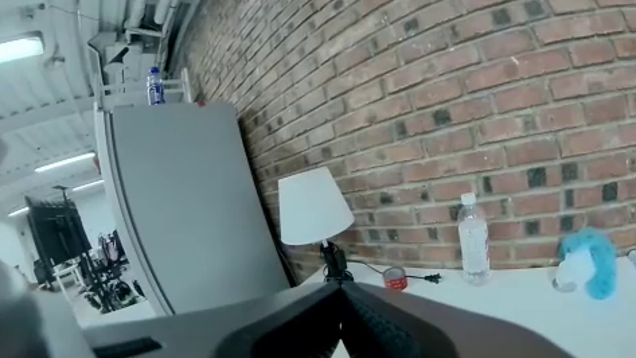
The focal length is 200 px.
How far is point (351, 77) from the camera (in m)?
0.531
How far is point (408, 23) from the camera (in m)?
0.405
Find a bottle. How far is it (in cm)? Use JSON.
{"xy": [471, 218], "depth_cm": 38.6}
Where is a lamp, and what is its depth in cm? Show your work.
Location: (315, 211)
Opposite edges: (280, 226), (351, 223)
Size in pixels = √((351 - 280)² + (226 - 223)²) = 71 px
Real size ≈ 19.0 cm
Depth = focal length × real size / size in pixels = 200 × 19.0 / 71 = 53.5 cm
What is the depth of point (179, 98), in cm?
113.6
